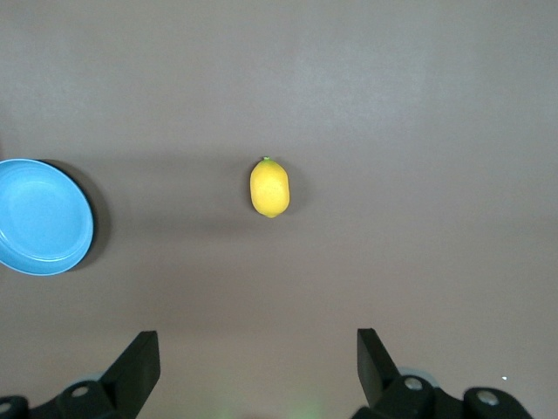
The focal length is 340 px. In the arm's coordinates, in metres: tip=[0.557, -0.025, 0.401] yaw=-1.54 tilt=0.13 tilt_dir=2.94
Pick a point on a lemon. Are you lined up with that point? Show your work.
Lemon: pixel (270, 194)
Where the gripper would land: (277, 194)
Gap right in the picture ≈ -0.011 m
Gap up in the picture ≈ 0.001 m
Picture right, in the arm's axes = (cos(yaw), sin(yaw)) = (cos(-1.54), sin(-1.54)) = (0.031, -1.000)
Picture up, in the arm's axes = (-sin(yaw), cos(yaw)) = (1.000, 0.031)
Move = gap right × picture right + gap up × picture up = -0.011 × (0.031, -1.000) + 0.001 × (1.000, 0.031) = (0.001, 0.011) m
Target = tip + move = (0.557, -0.025) + (0.001, 0.011) = (0.558, -0.014) m
Distance to move = √(0.001² + 0.011²) = 0.011 m
Lined up (within 0.02 m)? 0.011 < 0.02, so yes
